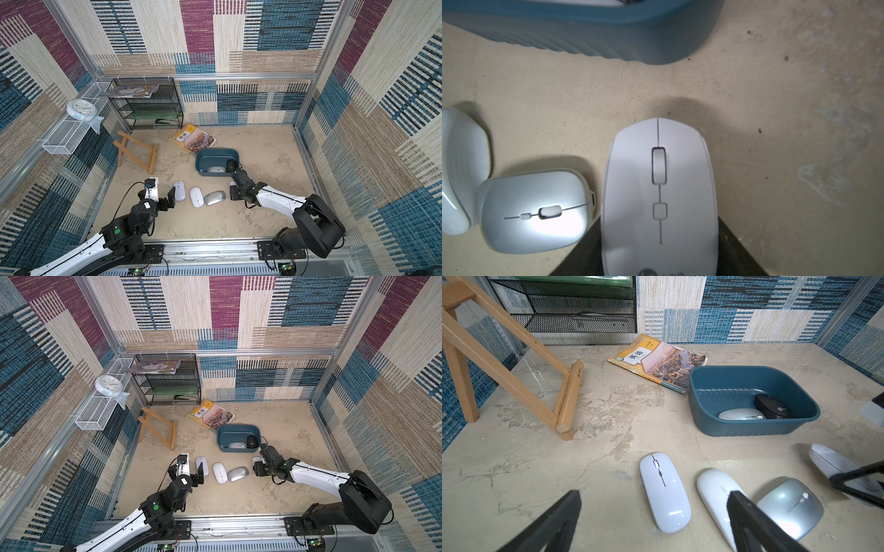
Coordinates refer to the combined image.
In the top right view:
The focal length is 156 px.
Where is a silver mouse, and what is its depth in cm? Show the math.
Position in the image: (535, 210)
Endpoints: (480, 221), (596, 202)
Span in the image = √((596 − 480)² + (221 − 202)²) = 118 px
Actual span ≈ 9.6 cm
Depth = focal length × actual span ÷ span in the image = 156 × 9.6 ÷ 118 = 12.7 cm
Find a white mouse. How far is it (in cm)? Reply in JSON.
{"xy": [659, 181], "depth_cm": 7.0}
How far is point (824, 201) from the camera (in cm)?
9.9
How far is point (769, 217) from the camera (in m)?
0.105
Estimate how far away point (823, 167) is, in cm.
9.9
